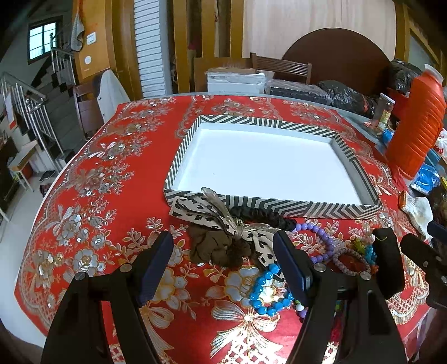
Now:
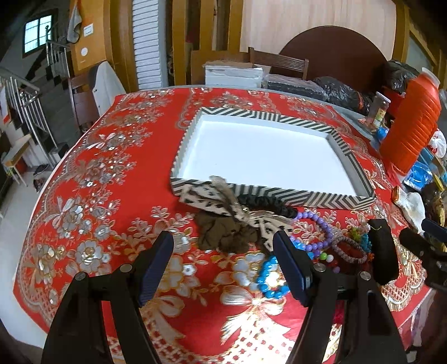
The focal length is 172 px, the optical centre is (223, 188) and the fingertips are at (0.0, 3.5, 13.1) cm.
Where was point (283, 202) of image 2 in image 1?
[281, 213]
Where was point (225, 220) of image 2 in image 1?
[216, 233]
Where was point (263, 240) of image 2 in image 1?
[257, 254]
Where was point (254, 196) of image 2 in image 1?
[249, 207]
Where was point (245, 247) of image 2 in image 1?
[239, 261]
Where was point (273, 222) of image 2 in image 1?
[268, 235]
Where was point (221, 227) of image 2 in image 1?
[212, 240]
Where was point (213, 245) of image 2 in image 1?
[204, 258]
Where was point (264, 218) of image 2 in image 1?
[259, 231]
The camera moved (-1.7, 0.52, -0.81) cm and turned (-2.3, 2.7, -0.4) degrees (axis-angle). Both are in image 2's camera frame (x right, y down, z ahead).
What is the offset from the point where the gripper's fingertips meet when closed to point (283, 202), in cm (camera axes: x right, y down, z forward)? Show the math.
Same point in image 1: (281, 213)
Lens distortion: small
With the camera's turn undone = (281, 213) rotated by (2.3, -2.7, 0.4) degrees = (272, 206)
Parallax in x = 272 − 283 = -11 px
Pixels from centre = 272 − 223 = 49 px
Depth = (focal length × move right − pixels from centre × move ahead) / parallax = (172 × (-1.7) − 49 × (-0.81)) / (-11) = (-292.4 − (-39.69)) / (-11) = -252.71 / (-11) = 23.0 cm
Right of the camera ≈ 8.3 cm
Down from the camera ≈ 2.0 cm
Offset = (right, down, depth) − fingertips = (8.3, 2.0, 23.0) − (0.0, 3.5, 13.1) = (8.3, -1.5, 9.9) cm
Between the fingers? no
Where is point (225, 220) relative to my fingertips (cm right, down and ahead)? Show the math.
Same point in image 1: (216, 233)
Lens distortion: small
With the camera's turn undone = (216, 233) rotated by (2.3, -2.7, 0.4) degrees = (208, 226)
Parallax in x = 208 − 225 = -17 px
Pixels from centre = 208 − 223 = -15 px
Depth = (focal length × move right − pixels from centre × move ahead) / parallax = (172 × (-1.7) − (-15) × (-0.81)) / (-17) = (-292.4 − 12.15) / (-17) = -304.55 / (-17) = 17.9 cm
Right of the camera = (x − centre x) × depth / focal length = (225 − 223) × 17.9 / 172 = 0.2 cm
Down from the camera = (y − centre y) × depth / focal length = (220 − 188) × 17.9 / 172 = 3.3 cm
Offset = (right, down, depth) − fingertips = (0.2, 3.3, 17.9) − (0.0, 3.5, 13.1) = (0.2, -0.2, 4.8) cm
Between the fingers? no
